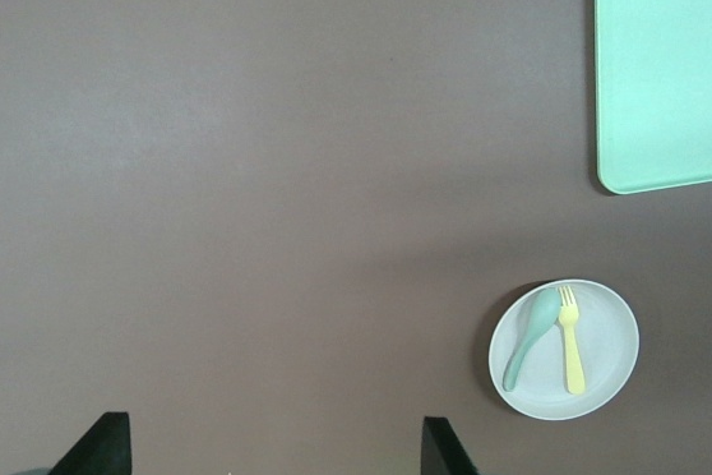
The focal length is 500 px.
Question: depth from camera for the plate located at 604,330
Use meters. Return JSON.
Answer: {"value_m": 0.659}

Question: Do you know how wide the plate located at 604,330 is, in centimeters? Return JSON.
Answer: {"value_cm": 19.8}

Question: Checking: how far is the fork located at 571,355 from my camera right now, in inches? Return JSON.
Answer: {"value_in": 26.1}

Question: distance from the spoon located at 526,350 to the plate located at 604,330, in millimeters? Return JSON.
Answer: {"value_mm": 110}

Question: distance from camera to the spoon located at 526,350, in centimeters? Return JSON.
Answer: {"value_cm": 65.7}

